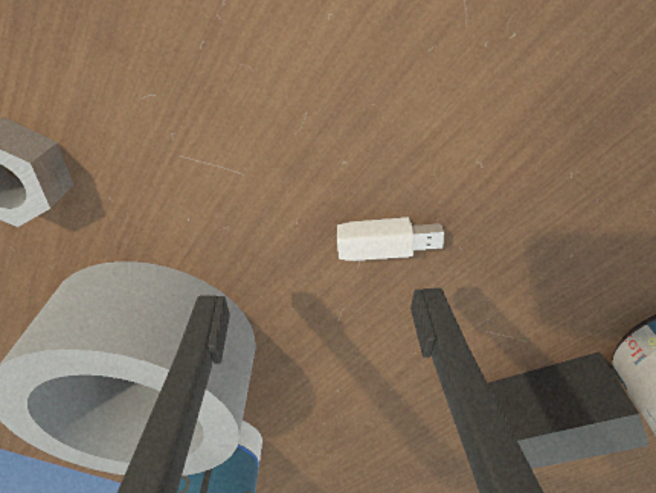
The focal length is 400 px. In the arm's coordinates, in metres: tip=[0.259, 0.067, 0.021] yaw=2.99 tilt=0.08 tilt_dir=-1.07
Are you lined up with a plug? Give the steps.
Plug: at (386, 238)
Spot straight below the gripper: (321, 232)
Gap right in the image ≈ 0.025 m
Gap up in the image ≈ 0.006 m
Image right, in the arm's axes = (cos(yaw), sin(yaw)) = (cos(2.99), sin(2.99)) = (-0.989, 0.151)
Image up, in the arm's axes = (-sin(yaw), cos(yaw)) = (-0.151, -0.989)
Move = gap right × image right + gap up × image up = 0.025 × (-0.989, 0.151) + 0.006 × (-0.151, -0.989) = (-0.026, -0.002) m
Goal = tip + move = (0.259, 0.067) + (-0.026, -0.002) = (0.233, 0.065) m
Distance to move = √((-0.026)² + (-0.002)²) = 0.026 m
Lined up (within 0.02 m)? 0.026 ≥ 0.02, so no
